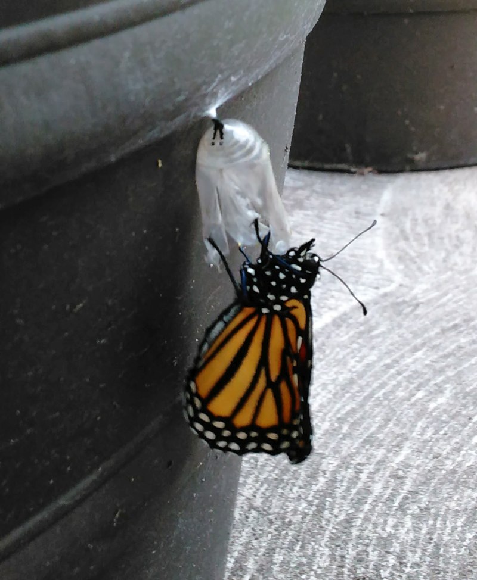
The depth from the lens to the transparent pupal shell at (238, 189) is 19 centimeters.
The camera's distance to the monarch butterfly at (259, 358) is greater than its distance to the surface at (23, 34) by 7 centimeters.
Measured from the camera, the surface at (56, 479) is 18 centimeters away.
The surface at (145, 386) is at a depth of 19 centimeters.
